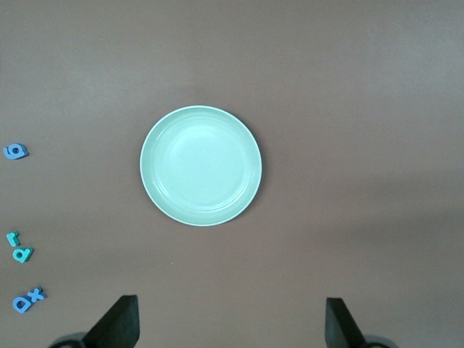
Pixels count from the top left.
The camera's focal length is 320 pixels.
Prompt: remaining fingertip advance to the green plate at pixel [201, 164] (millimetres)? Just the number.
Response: 384

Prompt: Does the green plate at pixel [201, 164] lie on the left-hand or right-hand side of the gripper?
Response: left

